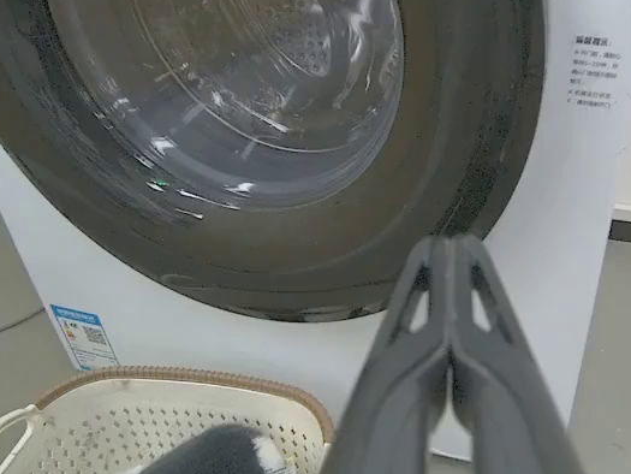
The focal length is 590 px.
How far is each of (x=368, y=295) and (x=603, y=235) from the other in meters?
0.20

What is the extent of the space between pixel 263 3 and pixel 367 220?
191 mm

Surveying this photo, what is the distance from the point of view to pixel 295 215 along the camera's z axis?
51.2cm

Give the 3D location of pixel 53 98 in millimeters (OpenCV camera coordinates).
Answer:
(-220, -120, 556)

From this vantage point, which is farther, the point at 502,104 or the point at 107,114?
the point at 107,114

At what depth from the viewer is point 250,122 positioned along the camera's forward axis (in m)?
0.55

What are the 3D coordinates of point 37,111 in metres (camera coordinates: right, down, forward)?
(-0.234, -0.109, 0.561)

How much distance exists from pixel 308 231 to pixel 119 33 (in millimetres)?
237

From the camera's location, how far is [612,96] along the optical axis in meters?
0.36

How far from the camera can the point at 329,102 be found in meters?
0.50

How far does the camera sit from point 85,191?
58.3 cm

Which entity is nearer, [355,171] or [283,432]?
[355,171]

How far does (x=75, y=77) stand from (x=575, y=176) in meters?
0.43

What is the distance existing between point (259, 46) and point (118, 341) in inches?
16.32

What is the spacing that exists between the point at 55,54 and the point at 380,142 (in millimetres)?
290

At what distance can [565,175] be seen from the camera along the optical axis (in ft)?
1.32

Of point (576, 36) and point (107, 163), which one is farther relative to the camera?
point (107, 163)

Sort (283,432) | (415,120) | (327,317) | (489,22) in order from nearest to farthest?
1. (489,22)
2. (415,120)
3. (327,317)
4. (283,432)

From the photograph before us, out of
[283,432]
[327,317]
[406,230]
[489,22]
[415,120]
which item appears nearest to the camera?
[489,22]

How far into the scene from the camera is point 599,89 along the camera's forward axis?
14.13 inches

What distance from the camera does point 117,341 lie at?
0.76 m

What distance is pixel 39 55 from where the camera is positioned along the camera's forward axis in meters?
0.54

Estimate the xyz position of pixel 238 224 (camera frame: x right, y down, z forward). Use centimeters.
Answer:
(-6.4, -1.1, 53.9)
